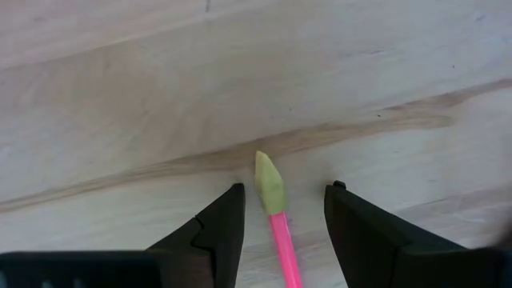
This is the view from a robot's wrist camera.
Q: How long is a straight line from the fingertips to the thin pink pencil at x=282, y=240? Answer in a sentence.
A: The distance separating the thin pink pencil at x=282, y=240 from the fingertips is 0.021 m.
